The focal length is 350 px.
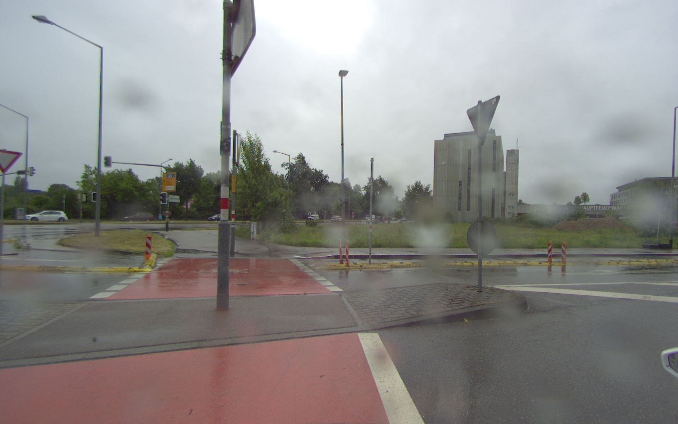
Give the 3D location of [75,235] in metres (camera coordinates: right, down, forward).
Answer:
(-12.65, 0.96, 16.54)

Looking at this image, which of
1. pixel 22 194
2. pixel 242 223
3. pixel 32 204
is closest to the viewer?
pixel 242 223

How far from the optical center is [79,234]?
681 inches

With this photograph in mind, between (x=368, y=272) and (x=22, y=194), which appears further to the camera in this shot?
(x=22, y=194)

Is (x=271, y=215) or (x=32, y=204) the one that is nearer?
(x=271, y=215)

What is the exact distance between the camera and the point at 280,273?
21338mm

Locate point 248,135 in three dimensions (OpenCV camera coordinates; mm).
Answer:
(-5854, -4756, 21826)

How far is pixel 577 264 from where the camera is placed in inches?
482

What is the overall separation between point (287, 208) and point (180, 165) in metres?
47.1

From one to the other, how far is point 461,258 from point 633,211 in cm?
2958

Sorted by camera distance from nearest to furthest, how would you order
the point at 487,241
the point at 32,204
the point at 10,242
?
the point at 487,241 → the point at 10,242 → the point at 32,204

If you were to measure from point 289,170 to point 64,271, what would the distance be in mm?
43906

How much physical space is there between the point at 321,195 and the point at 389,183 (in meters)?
30.2

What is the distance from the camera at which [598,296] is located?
635cm

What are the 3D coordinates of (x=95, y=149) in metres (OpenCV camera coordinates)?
(-12.68, -3.20, 17.92)

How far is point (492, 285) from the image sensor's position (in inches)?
252

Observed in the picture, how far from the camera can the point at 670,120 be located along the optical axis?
69.9 ft

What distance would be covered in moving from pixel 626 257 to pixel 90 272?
18417 millimetres

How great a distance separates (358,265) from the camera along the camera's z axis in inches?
398

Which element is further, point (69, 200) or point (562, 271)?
point (69, 200)

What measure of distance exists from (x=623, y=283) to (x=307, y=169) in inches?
1781

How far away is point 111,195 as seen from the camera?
57.6m

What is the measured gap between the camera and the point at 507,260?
39.3 ft
